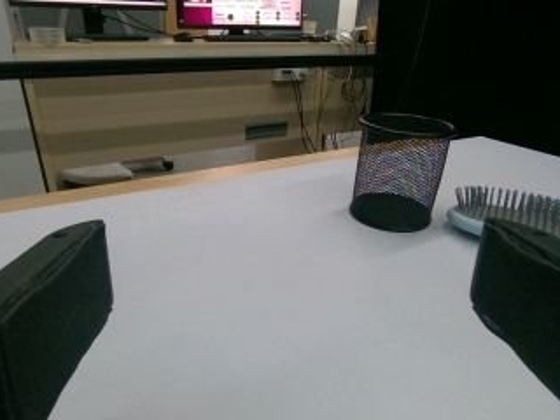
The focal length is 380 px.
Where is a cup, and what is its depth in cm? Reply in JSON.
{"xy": [406, 139], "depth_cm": 33.0}
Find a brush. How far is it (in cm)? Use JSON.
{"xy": [550, 214], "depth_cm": 34.8}
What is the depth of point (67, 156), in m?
1.371
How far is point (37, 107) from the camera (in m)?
1.260
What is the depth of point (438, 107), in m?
1.561
